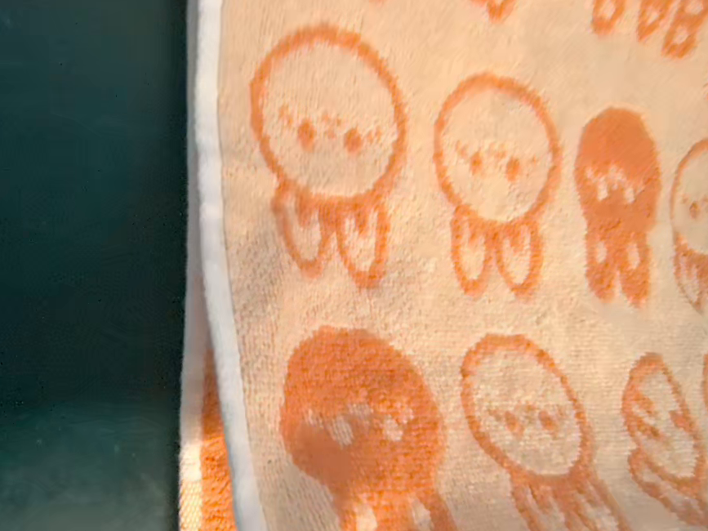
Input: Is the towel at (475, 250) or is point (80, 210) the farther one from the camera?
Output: the towel at (475, 250)
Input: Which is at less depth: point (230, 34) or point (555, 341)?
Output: point (230, 34)
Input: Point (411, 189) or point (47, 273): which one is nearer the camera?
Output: point (47, 273)
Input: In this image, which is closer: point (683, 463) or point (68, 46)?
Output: point (68, 46)
